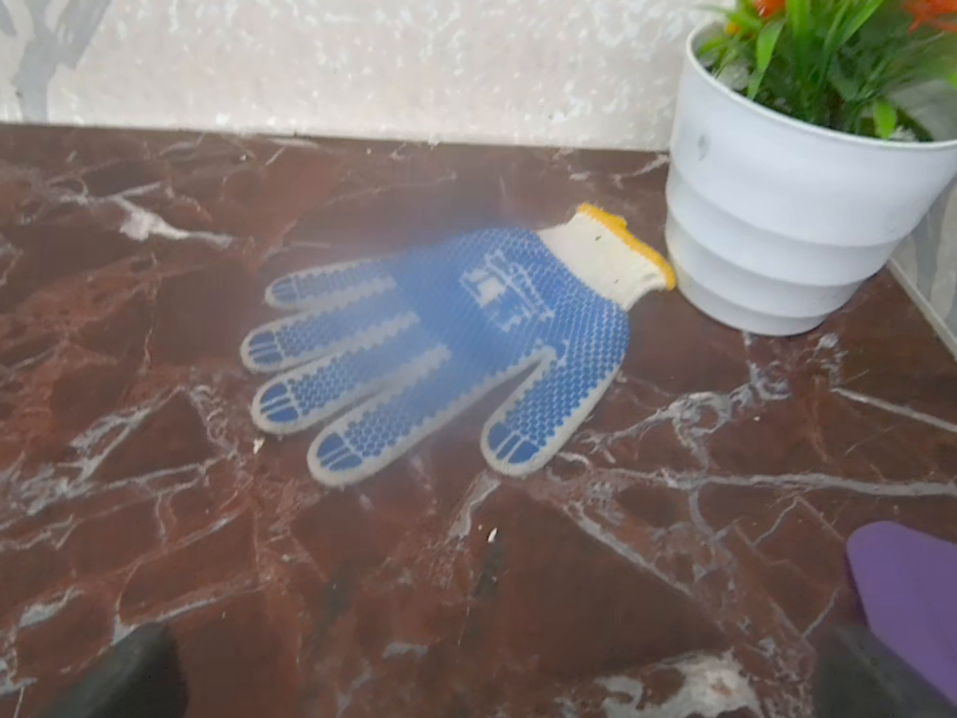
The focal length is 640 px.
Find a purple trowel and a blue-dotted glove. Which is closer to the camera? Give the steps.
Purple trowel: pixel (949, 605), depth ≈ 22.1 cm
Blue-dotted glove: pixel (414, 331), depth ≈ 31.4 cm
Depths: 22.1 < 31.4
Answer: purple trowel
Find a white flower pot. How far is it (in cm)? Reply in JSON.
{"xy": [796, 203], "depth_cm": 27.1}
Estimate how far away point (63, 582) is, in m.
0.221
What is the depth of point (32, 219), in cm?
36.1
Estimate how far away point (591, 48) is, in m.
0.466
